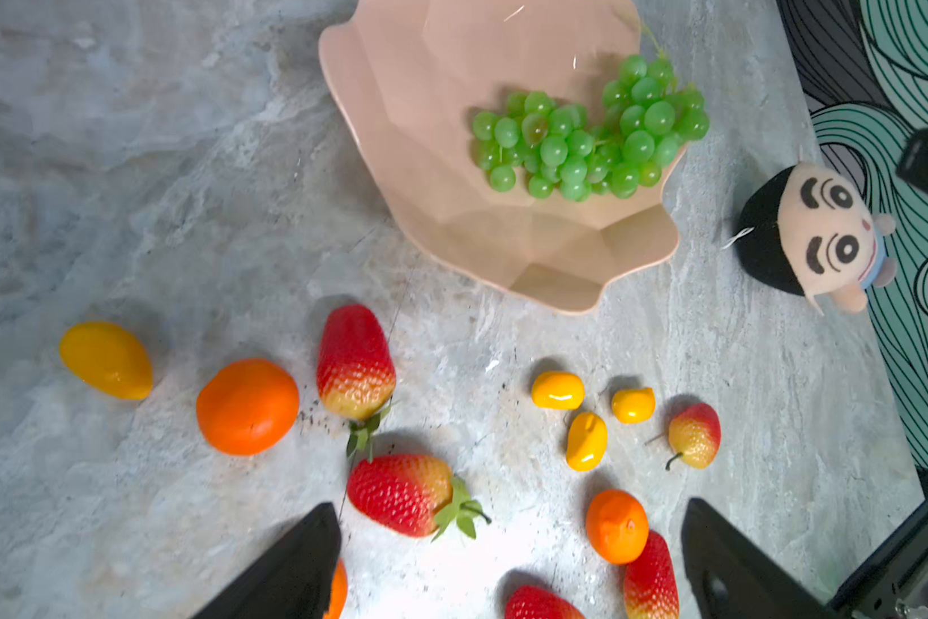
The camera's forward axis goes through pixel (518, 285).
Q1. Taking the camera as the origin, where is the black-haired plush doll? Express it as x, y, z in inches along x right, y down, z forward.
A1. (10.3, -1.5, 13.0)

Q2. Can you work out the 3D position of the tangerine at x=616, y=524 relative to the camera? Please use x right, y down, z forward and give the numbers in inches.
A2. (2.7, 5.5, 9.9)

